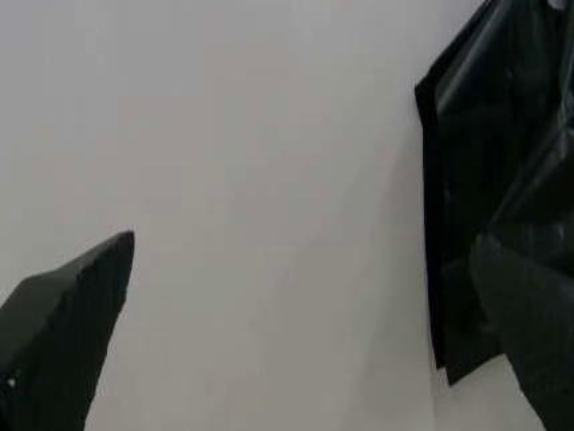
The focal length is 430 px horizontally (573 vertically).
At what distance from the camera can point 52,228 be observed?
1.524ft

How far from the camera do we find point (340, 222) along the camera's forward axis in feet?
1.663

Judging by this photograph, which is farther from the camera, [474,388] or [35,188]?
[474,388]

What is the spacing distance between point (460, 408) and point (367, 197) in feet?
0.844

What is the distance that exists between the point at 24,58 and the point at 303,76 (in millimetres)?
288

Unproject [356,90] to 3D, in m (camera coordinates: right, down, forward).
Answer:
(0.076, -0.101, 0.484)

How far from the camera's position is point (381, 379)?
21.64 inches

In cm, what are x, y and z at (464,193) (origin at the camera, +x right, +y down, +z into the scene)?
(19.1, -1.7, 47.5)

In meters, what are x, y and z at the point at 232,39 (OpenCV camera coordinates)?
(-0.057, -0.137, 0.458)

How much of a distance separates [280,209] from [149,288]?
166 millimetres

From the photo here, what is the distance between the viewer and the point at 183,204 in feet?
1.574

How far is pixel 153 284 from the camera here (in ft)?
1.608

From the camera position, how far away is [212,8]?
45.0cm

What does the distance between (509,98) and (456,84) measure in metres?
0.059

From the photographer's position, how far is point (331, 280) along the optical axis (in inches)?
20.38

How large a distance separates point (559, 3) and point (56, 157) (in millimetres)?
537

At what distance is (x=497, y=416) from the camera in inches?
22.87

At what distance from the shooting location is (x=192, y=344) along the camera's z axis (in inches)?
20.04

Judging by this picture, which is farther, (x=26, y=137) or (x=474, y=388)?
(x=474, y=388)

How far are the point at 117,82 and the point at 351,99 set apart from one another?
0.251 metres
